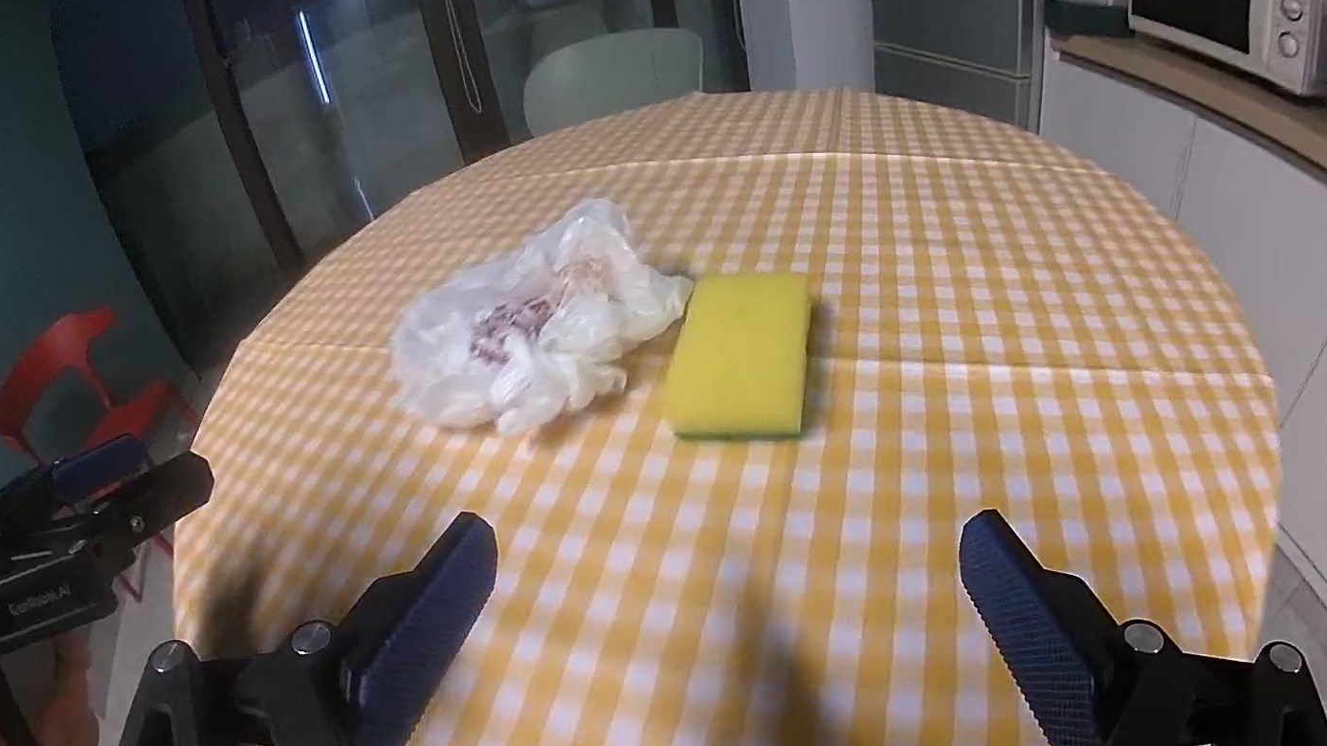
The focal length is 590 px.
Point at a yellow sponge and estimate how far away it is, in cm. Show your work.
Location: (743, 355)
Opposite edges: (672, 350), (808, 363)
Apparent size = √((808 − 672)² + (363 − 350)²) = 137 px
Actual size ≈ 6.0 cm
Depth = focal length × actual size ÷ apparent size = 590 × 6.0 ÷ 137 = 25.8 cm
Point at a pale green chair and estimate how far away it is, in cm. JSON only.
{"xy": [617, 68], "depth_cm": 116.6}
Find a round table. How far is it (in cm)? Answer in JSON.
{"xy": [1019, 288], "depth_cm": 30.5}
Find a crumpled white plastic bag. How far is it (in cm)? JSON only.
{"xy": [531, 336], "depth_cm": 25.2}
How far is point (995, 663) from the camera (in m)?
0.155
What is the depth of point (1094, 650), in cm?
6.3
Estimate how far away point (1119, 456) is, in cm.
20.7
